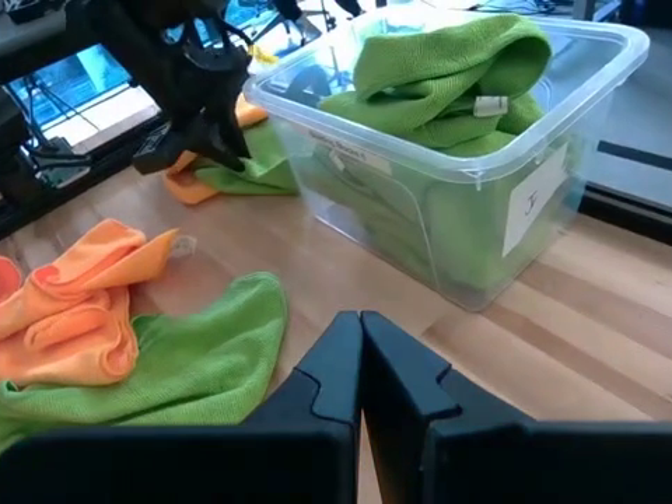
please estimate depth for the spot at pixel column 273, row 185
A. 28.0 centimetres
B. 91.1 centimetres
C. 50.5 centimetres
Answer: C.
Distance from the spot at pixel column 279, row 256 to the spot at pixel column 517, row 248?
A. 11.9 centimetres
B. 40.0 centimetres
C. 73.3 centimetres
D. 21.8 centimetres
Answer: D.
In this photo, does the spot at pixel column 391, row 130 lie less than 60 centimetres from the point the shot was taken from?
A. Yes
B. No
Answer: A.
